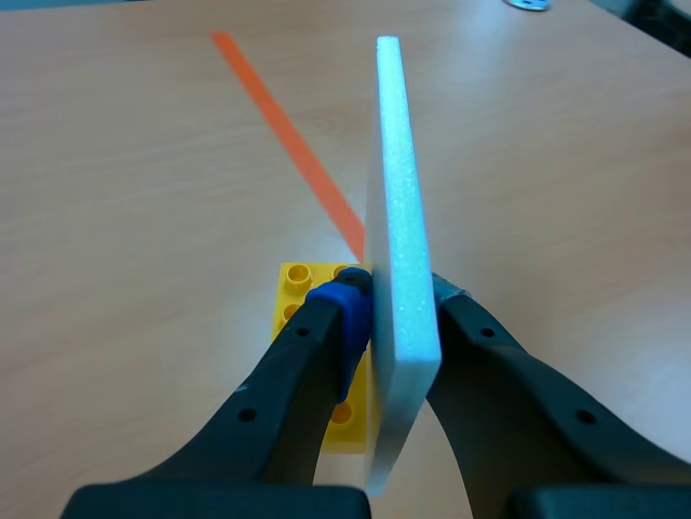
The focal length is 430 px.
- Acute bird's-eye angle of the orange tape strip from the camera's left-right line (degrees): 62°
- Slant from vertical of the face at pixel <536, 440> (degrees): 0°
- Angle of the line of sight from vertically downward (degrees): 38°
